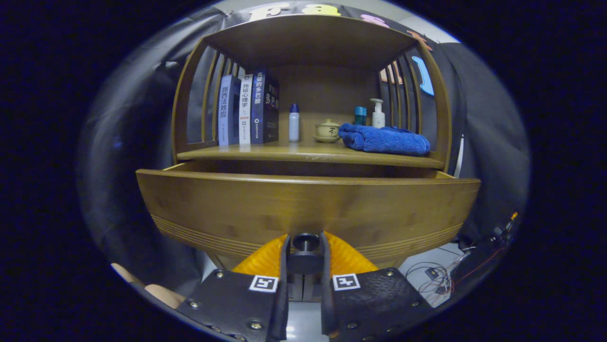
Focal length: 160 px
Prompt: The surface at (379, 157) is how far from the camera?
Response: 22.8 cm from the camera.

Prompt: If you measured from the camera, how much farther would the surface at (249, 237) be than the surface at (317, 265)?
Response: 4.4 cm, approximately.

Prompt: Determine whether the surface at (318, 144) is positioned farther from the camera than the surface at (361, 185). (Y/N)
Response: Y

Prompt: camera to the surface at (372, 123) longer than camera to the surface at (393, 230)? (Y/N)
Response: Y

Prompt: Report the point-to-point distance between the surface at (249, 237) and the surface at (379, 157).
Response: My estimate is 22.3 cm.

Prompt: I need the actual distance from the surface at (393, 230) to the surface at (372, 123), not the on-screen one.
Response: I'd say 44.4 cm.

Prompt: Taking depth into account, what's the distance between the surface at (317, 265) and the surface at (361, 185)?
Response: Straight line: 8.6 cm.

